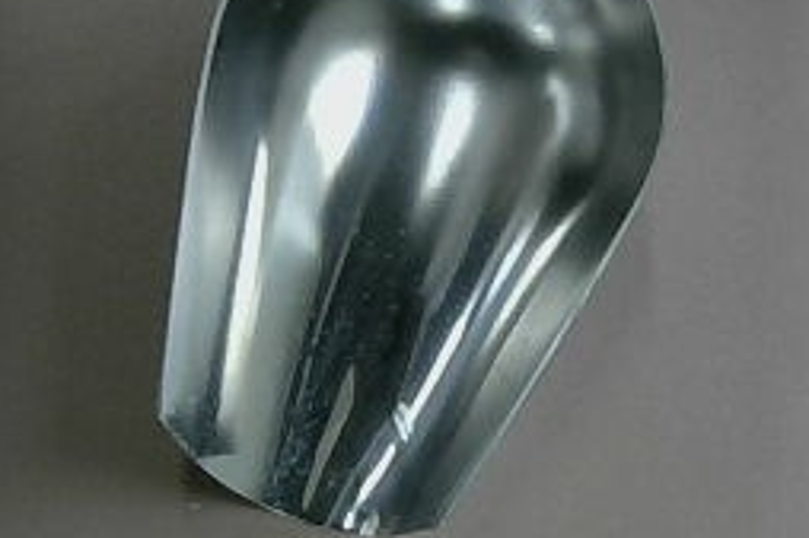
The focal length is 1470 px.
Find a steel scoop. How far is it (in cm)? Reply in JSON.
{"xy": [415, 281], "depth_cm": 32.4}
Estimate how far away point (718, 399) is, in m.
0.347
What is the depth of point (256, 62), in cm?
30.9
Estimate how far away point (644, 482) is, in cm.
34.6
